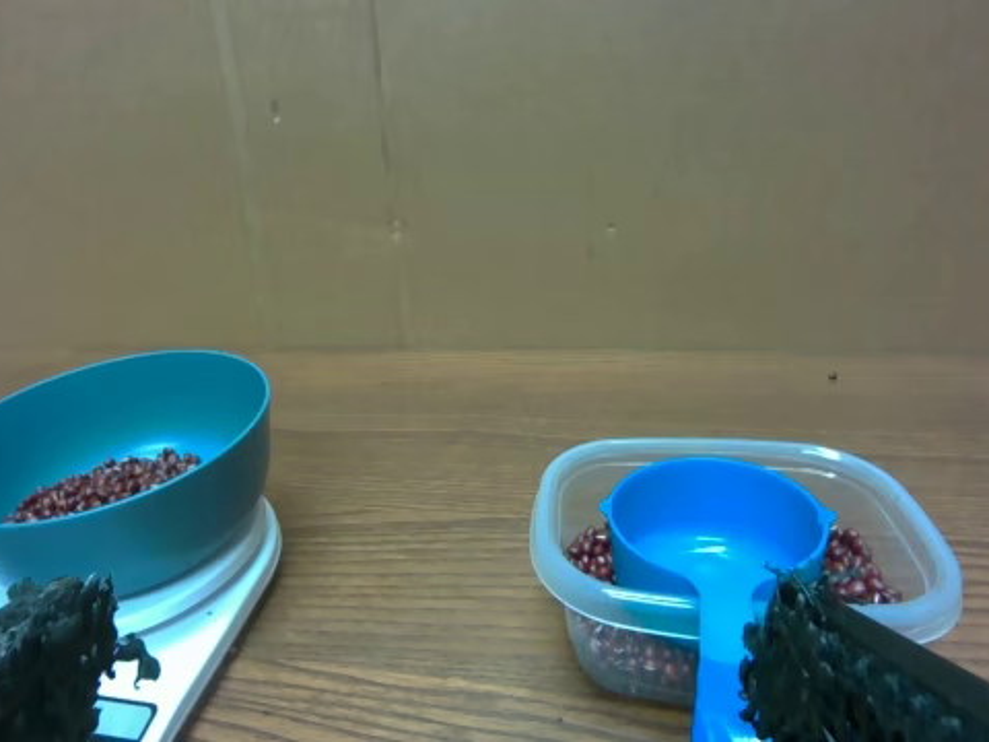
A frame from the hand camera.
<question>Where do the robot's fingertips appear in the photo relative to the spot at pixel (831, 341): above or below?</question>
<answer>below</answer>
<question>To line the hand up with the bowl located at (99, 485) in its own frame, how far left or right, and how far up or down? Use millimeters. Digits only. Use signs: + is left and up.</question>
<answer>(195, -146)</answer>
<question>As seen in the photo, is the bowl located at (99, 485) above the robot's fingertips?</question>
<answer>yes</answer>
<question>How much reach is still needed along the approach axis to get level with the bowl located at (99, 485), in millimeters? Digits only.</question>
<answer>241</answer>
